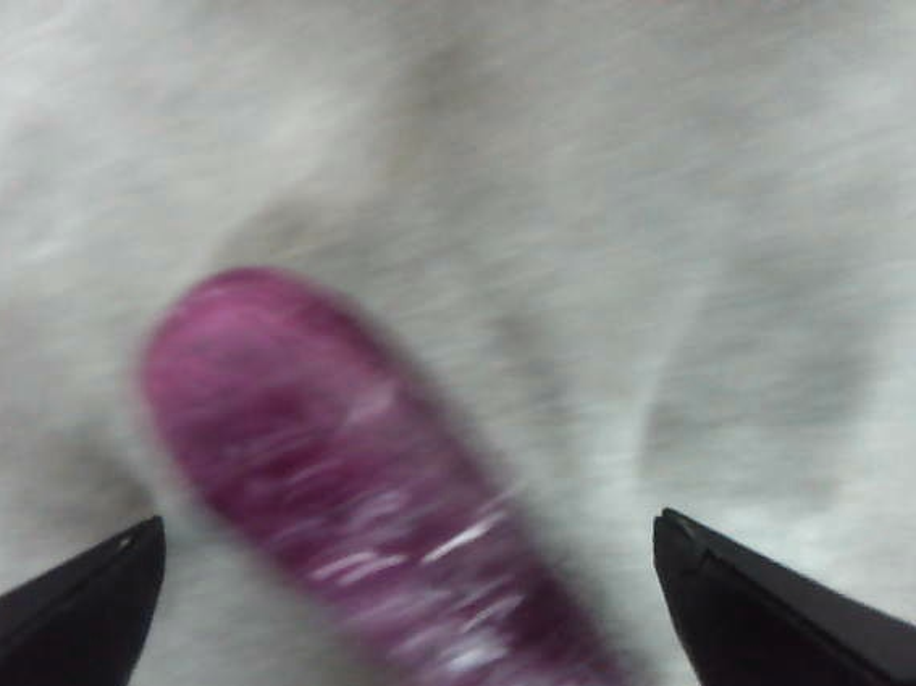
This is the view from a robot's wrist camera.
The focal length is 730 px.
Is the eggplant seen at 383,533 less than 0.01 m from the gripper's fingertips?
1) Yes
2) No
2
